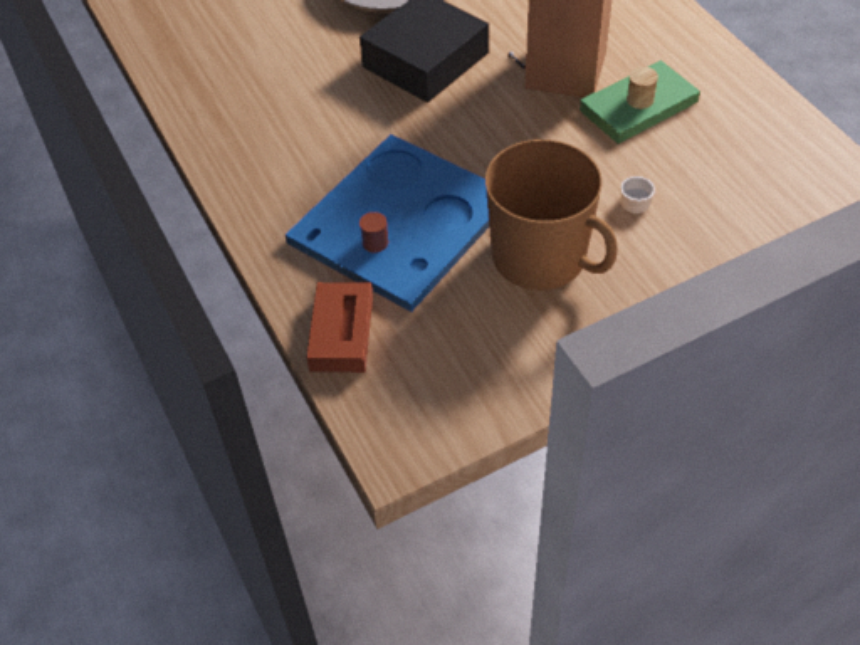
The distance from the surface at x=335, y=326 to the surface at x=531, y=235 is 0.18 m.
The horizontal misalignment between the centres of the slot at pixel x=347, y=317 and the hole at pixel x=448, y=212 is 0.15 m.
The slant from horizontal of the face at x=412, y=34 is 0°.
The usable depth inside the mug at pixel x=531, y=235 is 0.09 m.
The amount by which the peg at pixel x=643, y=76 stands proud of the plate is 0.03 m.
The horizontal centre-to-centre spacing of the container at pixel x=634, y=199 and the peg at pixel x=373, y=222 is 0.25 m.
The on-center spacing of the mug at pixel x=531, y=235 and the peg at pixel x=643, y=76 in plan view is 0.22 m.
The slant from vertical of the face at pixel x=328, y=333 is 90°.
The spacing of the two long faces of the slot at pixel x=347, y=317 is 0.01 m.
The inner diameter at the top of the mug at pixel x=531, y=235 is 0.09 m.
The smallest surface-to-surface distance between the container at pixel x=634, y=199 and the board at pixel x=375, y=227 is 0.10 m.
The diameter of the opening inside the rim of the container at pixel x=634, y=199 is 0.03 m.
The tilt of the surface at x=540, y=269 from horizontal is 86°.
